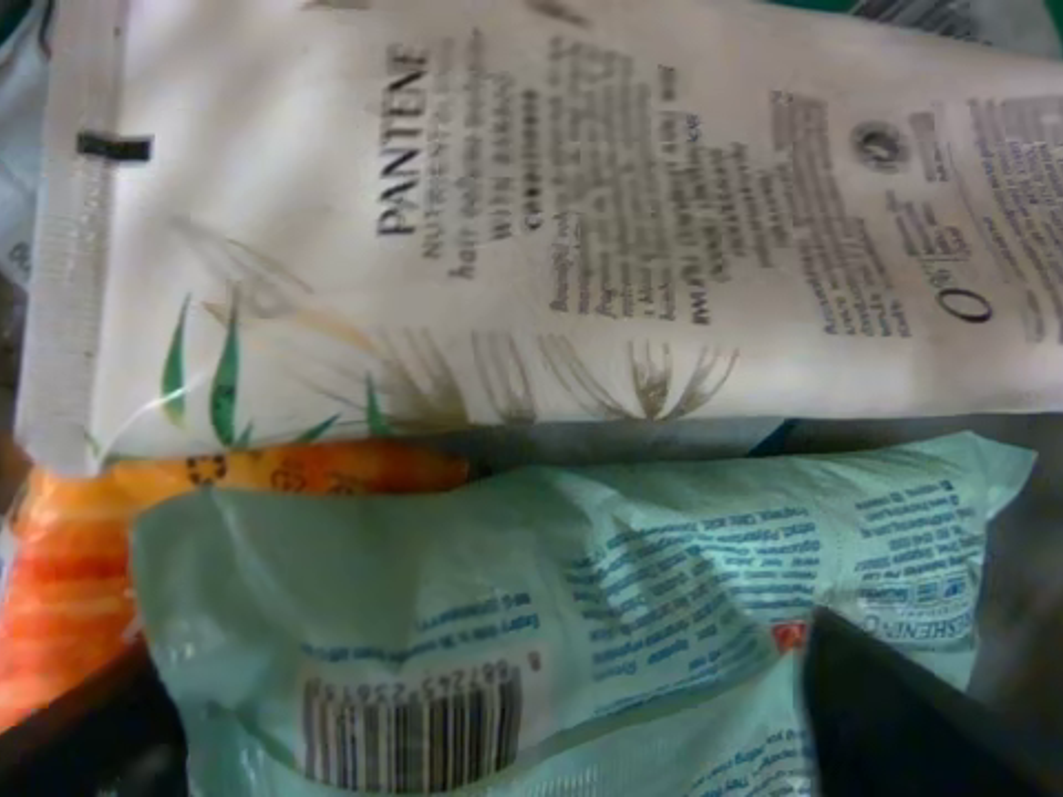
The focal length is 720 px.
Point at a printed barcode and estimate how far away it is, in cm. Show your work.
Position in the image: (417, 742)
Edges: (306, 741), (518, 725)
Apparent size = sqrt((518 - 306)^2 + (741 - 725)^2) = 213 px
Real size ≈ 2.2 cm
Distance = focal length * real size / apparent size = 720 * 2.2 / 213 = 7.4 cm
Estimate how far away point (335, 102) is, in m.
0.084
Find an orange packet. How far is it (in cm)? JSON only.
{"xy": [54, 623], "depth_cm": 8.6}
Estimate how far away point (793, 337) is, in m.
0.080
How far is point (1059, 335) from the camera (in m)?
0.085
